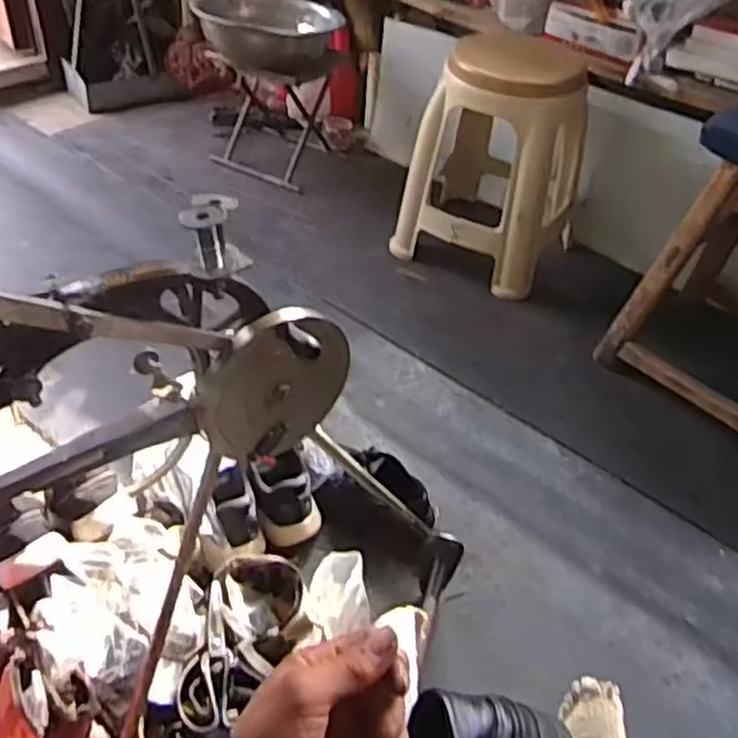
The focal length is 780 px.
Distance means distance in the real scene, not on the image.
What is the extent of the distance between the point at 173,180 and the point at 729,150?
1.127 m

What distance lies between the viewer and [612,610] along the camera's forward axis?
1012 millimetres

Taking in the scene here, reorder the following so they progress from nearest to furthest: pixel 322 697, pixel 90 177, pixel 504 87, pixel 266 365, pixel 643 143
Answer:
pixel 322 697 < pixel 266 365 < pixel 504 87 < pixel 643 143 < pixel 90 177

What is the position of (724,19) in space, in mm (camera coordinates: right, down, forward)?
(607, -597, 1331)

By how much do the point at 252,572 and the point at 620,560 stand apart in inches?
19.78

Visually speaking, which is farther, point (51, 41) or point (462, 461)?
point (51, 41)

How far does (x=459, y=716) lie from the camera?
18.58 inches

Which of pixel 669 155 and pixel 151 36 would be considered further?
pixel 151 36

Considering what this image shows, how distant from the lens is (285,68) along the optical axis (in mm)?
1672

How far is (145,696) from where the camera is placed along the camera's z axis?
817mm

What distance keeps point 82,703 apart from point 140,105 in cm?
153.7

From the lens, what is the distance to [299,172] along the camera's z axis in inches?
69.77

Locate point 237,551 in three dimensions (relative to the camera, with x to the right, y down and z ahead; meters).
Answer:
(-0.168, 0.234, 0.996)

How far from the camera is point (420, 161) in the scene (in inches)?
59.19

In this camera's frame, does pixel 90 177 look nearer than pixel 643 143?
No

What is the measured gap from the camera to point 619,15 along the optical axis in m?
1.466

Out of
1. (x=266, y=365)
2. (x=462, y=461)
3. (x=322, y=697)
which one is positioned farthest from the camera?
(x=462, y=461)

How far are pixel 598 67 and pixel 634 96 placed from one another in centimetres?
9.6

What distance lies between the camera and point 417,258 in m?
1.618

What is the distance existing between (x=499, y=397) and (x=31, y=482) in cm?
84.6

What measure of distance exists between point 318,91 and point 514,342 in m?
0.760

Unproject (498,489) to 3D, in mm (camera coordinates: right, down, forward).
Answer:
(195, 181, 1173)

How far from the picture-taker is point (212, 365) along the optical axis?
71.5cm
